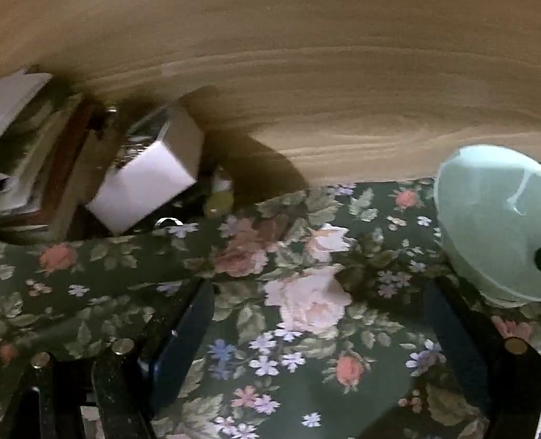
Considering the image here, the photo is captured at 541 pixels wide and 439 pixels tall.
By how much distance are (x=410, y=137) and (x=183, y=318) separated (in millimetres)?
238

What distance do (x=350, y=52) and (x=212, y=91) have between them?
99 mm

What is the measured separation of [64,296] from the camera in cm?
16.1

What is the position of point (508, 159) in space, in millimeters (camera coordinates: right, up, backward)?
(206, 50, -220)

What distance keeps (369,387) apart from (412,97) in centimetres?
21.1

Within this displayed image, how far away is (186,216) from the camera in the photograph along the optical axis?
0.198 m

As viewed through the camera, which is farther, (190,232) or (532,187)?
(532,187)

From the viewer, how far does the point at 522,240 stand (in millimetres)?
211

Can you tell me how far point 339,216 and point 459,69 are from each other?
156 millimetres

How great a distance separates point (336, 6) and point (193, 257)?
0.179 metres

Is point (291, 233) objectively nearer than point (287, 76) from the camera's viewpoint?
No

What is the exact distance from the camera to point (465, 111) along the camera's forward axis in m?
0.227

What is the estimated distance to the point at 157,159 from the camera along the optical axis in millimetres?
168

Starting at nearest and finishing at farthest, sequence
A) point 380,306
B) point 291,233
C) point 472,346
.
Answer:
point 472,346, point 380,306, point 291,233

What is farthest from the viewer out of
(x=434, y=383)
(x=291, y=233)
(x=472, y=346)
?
(x=291, y=233)

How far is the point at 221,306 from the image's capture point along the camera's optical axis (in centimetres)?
21.2

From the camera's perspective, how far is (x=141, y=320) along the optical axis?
21.1 centimetres

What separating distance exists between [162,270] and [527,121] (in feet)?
1.130

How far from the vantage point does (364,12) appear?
16.7 centimetres

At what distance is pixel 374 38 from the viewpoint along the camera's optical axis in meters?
0.182

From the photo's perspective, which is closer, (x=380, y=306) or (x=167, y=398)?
(x=167, y=398)

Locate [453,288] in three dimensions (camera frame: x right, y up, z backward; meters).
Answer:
(0.059, -0.024, -0.092)

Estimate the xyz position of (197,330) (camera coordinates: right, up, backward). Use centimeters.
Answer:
(-2.5, -3.6, -9.8)
